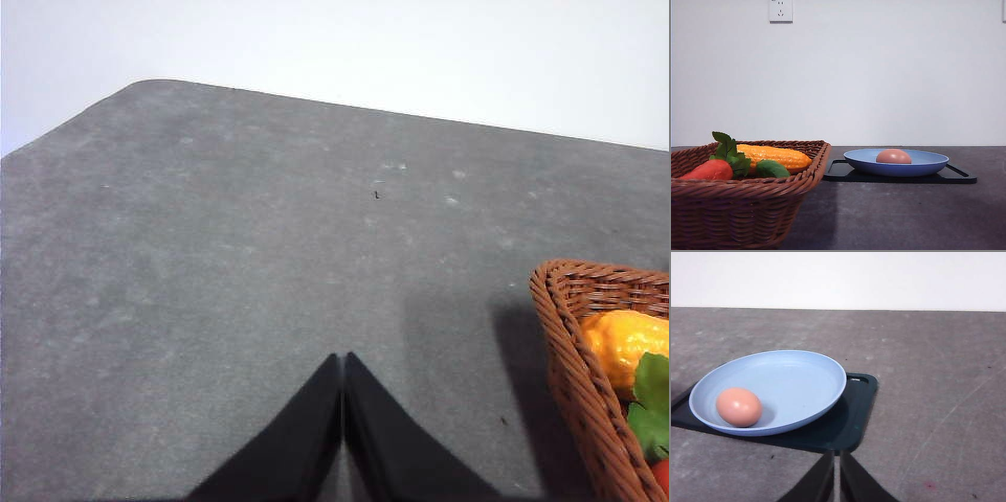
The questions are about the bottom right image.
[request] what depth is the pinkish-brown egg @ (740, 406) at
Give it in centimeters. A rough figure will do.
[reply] 30 centimeters
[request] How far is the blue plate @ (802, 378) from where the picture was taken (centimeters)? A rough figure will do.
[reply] 41 centimeters
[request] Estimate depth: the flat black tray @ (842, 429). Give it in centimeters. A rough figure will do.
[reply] 31 centimeters
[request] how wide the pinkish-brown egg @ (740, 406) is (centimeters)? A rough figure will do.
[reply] 5 centimeters
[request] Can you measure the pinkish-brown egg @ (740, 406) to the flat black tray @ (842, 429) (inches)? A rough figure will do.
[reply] 5 inches
